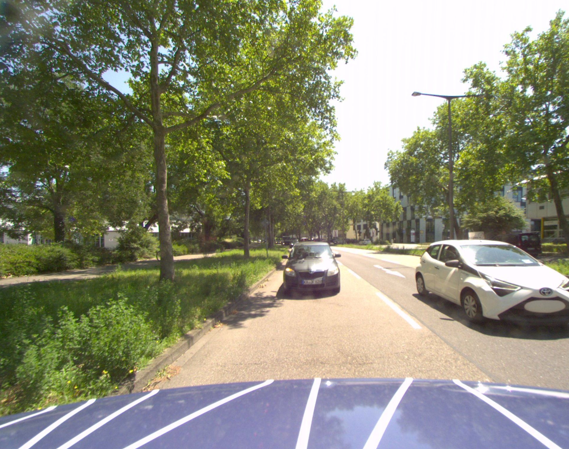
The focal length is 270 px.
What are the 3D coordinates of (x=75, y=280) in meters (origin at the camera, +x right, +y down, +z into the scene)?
(-8.41, 2.34, 12.17)

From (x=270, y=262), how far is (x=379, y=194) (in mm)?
54707

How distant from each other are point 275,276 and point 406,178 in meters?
22.9

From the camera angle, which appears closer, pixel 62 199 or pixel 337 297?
pixel 337 297

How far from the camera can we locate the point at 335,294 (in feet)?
25.1

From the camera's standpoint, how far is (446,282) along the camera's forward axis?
204 inches

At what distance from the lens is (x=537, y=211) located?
100.0ft

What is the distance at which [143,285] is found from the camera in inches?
383

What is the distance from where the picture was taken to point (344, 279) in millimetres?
10959

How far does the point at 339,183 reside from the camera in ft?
204

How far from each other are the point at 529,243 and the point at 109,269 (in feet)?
84.3

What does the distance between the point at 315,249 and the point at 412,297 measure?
3399 millimetres

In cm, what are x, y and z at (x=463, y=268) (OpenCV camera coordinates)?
(434, 105, 594)

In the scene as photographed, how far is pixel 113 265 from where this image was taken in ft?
58.9

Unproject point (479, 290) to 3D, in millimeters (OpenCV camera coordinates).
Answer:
(3528, 1192, 4386)

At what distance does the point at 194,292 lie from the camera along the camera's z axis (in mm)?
8143

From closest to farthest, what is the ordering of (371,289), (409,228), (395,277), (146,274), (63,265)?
(371,289), (395,277), (146,274), (63,265), (409,228)

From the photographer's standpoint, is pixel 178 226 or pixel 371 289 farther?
pixel 178 226

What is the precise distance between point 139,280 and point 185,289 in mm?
3556

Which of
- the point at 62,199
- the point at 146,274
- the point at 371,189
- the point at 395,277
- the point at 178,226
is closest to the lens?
the point at 395,277

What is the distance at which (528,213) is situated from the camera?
31.8m

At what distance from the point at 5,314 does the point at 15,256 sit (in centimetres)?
1141

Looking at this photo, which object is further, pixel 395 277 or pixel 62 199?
pixel 62 199
